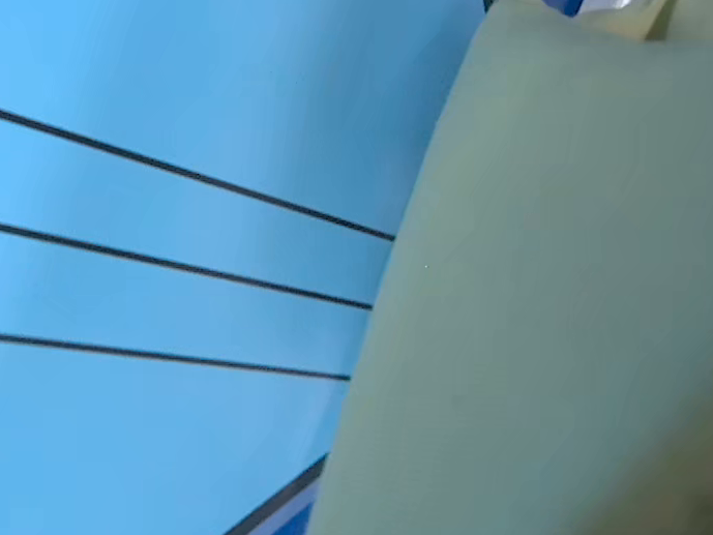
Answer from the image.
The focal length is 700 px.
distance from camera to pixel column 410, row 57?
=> ~12.3 inches
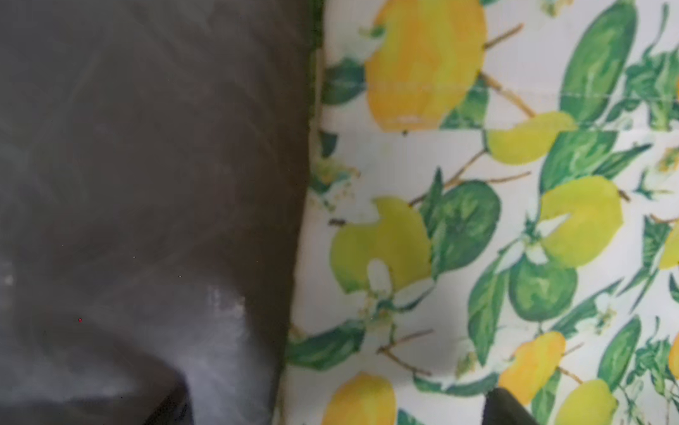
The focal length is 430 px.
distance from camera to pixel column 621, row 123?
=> ~3.8 inches
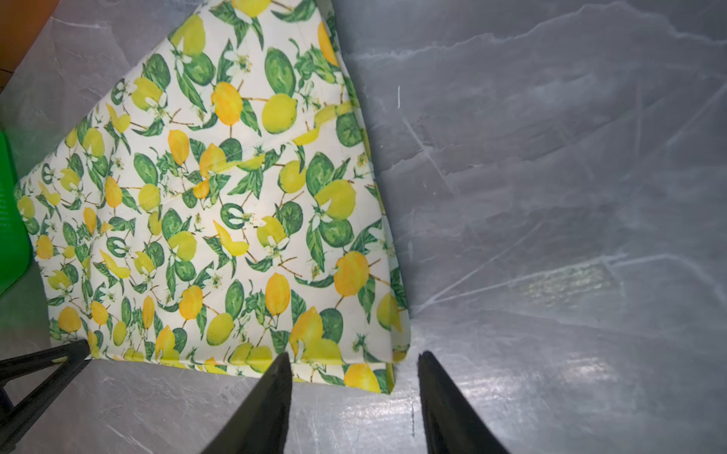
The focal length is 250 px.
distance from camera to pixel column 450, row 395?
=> ~2.8 inches
